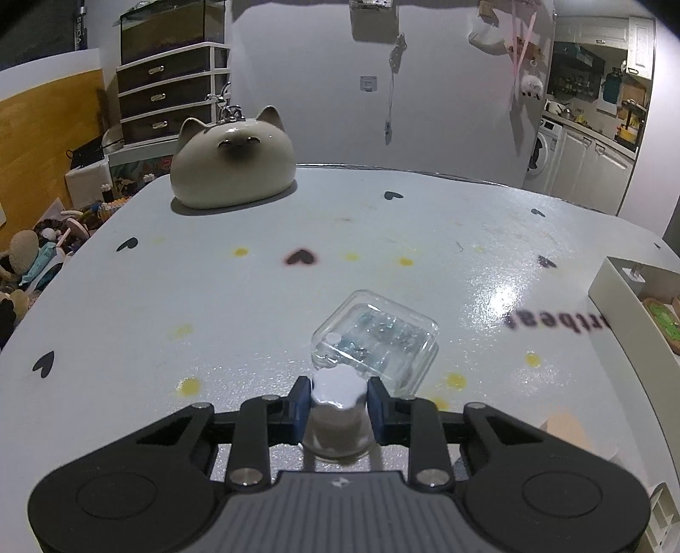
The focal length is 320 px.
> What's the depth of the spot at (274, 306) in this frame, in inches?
~9.8 inches
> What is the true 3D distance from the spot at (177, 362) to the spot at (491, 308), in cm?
~25.9 centimeters
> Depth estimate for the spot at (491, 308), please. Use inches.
~10.2 inches
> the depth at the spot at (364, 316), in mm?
~244 millimeters
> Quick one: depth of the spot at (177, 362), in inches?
~8.0 inches
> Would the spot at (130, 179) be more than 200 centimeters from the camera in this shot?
no
